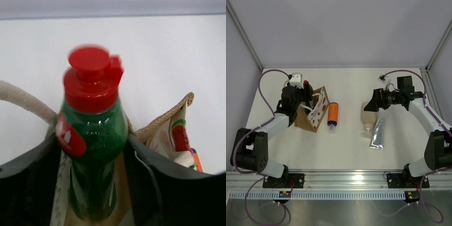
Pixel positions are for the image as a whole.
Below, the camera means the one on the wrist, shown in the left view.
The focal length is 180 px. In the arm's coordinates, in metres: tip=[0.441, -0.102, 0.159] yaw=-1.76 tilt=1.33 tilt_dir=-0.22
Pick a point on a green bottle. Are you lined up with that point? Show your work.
Green bottle: at (94, 136)
Where the gripper would land, going straight down: (93, 138)
Error right in the image ~ -0.004 m
Error up in the image ~ -0.013 m
Image right, in the arm's axes = (cos(yaw), sin(yaw)) = (cos(-1.76), sin(-1.76)) = (-0.188, -0.982)
Image up, in the arm's axes = (-sin(yaw), cos(yaw)) = (0.982, -0.188)
Move = error right * image right + error up * image up = -0.004 * (-0.188, -0.982) + (-0.013) * (0.982, -0.188) = (-0.012, 0.006) m
Target = tip + move = (0.441, -0.102) + (-0.012, 0.006) = (0.429, -0.096) m
Distance to move = sqrt((-0.012)**2 + 0.006**2) = 0.013 m
Lined up (within 0.02 m)? 0.013 < 0.02, so yes
